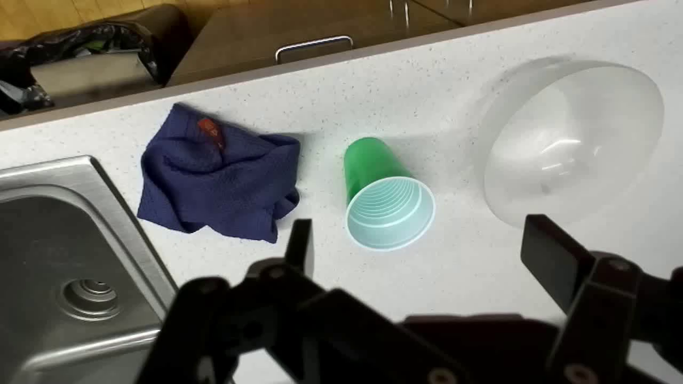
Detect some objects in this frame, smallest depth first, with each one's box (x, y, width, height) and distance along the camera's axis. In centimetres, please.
- blue cloth: [138, 104, 162, 139], 41.7 cm
- green plastic cup: [344, 138, 91, 113], 44.6 cm
- translucent plastic bowl: [483, 65, 181, 162], 49.8 cm
- stainless steel sink: [0, 157, 176, 227], 72.4 cm
- trash bin: [0, 4, 192, 111], 72.7 cm

